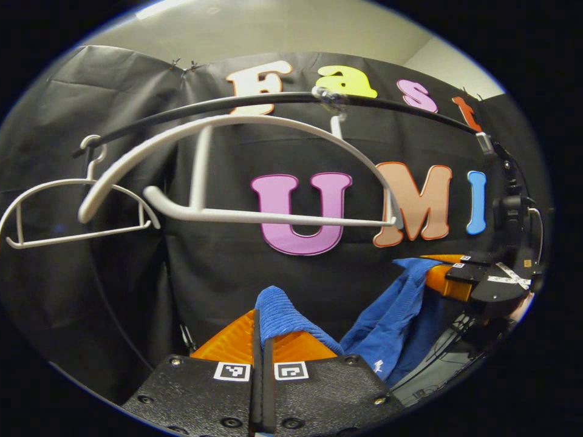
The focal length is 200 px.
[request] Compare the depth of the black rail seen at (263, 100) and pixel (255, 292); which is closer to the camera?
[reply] the black rail seen at (263, 100)
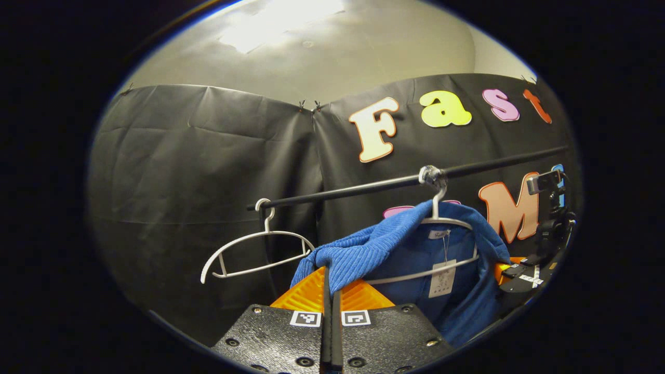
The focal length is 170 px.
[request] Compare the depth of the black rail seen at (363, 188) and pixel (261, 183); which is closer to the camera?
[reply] the black rail seen at (363, 188)
